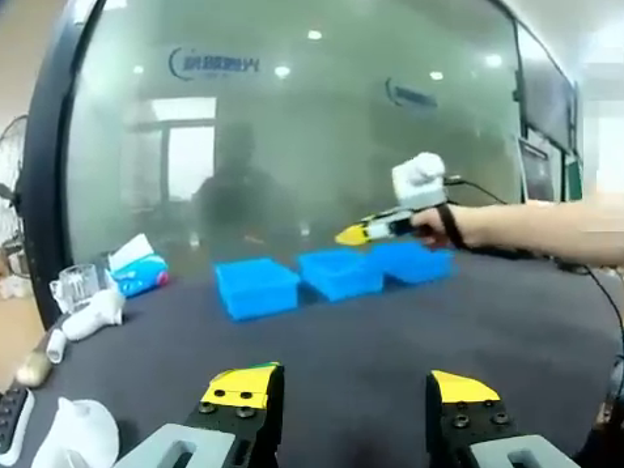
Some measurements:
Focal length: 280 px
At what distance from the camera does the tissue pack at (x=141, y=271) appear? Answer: 495 mm
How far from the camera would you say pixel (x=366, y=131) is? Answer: 777 mm
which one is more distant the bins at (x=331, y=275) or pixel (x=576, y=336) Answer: The bins at (x=331, y=275)
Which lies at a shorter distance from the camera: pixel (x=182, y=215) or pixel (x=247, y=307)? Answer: Pixel (x=247, y=307)
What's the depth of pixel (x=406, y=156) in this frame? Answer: 842 mm
